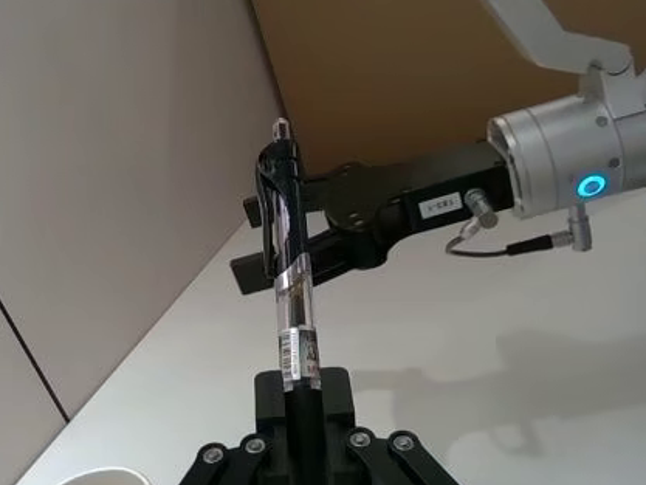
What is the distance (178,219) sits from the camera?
0.740 metres

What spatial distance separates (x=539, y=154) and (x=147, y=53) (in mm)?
529

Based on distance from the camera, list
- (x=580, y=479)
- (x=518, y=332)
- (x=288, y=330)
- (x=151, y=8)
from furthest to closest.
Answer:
(x=151, y=8) → (x=518, y=332) → (x=580, y=479) → (x=288, y=330)

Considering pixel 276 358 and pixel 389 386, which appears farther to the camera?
pixel 276 358

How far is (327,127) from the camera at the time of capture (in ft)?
2.994

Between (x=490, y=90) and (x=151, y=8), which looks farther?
(x=490, y=90)

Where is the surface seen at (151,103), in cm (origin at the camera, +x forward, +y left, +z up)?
(69.7, 20.3, 16.5)

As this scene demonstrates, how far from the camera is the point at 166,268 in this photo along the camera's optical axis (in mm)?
714

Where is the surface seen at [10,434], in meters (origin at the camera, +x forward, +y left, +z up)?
(0.512, 0.265, -0.163)

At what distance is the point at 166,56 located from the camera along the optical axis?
0.727 meters

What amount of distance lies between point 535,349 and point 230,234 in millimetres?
445

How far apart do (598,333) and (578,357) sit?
36 millimetres

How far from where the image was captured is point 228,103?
0.858 meters

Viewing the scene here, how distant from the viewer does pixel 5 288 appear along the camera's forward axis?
51.2 cm

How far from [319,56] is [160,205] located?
0.325m

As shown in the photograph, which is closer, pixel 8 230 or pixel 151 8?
pixel 8 230

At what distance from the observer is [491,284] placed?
2.089 feet

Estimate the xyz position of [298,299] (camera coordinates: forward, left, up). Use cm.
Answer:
(17.3, 0.7, -1.6)

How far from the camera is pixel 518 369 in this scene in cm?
51.9

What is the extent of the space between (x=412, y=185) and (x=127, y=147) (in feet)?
1.409

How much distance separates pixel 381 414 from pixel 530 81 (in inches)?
18.96

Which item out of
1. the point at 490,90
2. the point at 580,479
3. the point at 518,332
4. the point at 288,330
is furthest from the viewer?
the point at 490,90

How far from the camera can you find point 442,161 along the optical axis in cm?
34.0
